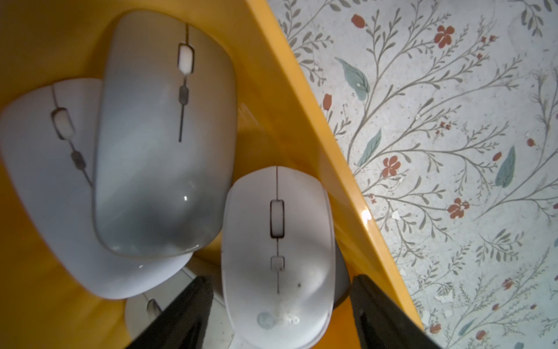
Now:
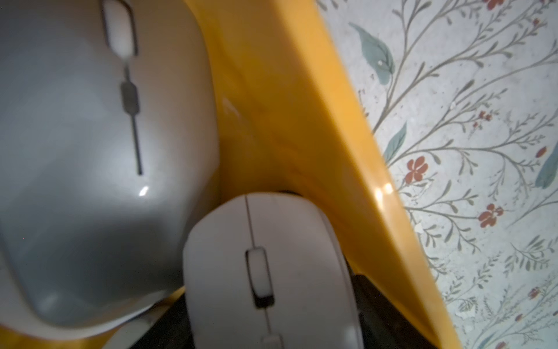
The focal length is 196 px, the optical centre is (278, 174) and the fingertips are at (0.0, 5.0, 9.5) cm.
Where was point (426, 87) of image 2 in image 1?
[395, 103]
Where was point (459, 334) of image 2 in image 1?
[439, 318]
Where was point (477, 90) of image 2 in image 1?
[436, 105]
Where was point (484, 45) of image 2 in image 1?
[438, 73]
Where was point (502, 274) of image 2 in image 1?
[475, 263]
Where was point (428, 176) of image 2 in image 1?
[401, 172]
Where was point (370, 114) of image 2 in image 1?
[352, 121]
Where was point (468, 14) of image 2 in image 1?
[424, 51]
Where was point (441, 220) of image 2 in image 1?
[415, 210]
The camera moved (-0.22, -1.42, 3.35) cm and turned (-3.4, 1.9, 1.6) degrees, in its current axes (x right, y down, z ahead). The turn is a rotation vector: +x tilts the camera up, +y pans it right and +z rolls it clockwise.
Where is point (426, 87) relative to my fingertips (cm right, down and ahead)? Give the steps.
Same point in image 1: (395, 103)
Lens distortion: small
Corrected for the turn = (395, 103) rotated by (3.4, -1.9, -1.6) degrees = (387, 88)
Parallax in x = 387 - 426 = -39 px
Pixels from centre = 387 - 278 = 109 px
Depth = (focal length * move right - pixels from centre * move ahead) / parallax = (196 * (-0.22) - 109 * 3.35) / (-39) = (-43.12 - 365.15) / (-39) = -408.27 / (-39) = 10.5 cm
Right of the camera ~ 7.9 cm
Down from the camera ~ -4.4 cm
Offset = (right, down, depth) - fingertips = (7.9, -4.4, 10.5) - (0.0, 5.0, 9.5) = (7.9, -9.4, 1.0) cm
Would the fingertips close on that exact spot? no
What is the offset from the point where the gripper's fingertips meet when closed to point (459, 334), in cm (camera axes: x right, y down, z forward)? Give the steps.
Same point in image 1: (439, 318)
Lens distortion: small
Corrected for the turn = (439, 318) rotated by (3.4, -1.9, -1.6) degrees = (426, 293)
Parallax in y = 293 - 334 = -41 px
Pixels from centre = 293 - 174 = 119 px
Depth = (focal length * move down - pixels from centre * move ahead) / parallax = (196 * (-1.42) - 119 * 3.35) / (-41) = (-278.32 - 398.65) / (-41) = -676.97 / (-41) = 16.5 cm
Right of the camera ~ 15.3 cm
Down from the camera ~ 12.7 cm
Offset = (right, down, depth) - fingertips = (15.3, 12.7, 16.5) - (0.0, 5.0, 9.5) = (15.3, 7.7, 7.0) cm
Would the fingertips close on that exact spot? no
